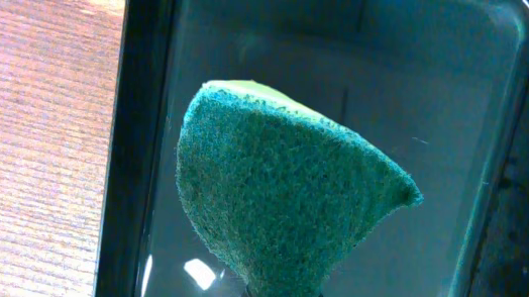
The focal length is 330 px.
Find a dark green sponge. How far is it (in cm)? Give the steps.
Pixel: (291, 187)
Edge pixels: (184, 117), (340, 260)
Apparent span = √((340 − 184)² + (260 − 117)²) = 212 px
Physical span ≈ 5.2 cm
Depth = focal length × physical span / apparent span = 330 × 5.2 / 212 = 8.1 cm
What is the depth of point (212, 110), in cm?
7.8
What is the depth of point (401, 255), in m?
0.180
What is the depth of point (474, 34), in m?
0.164
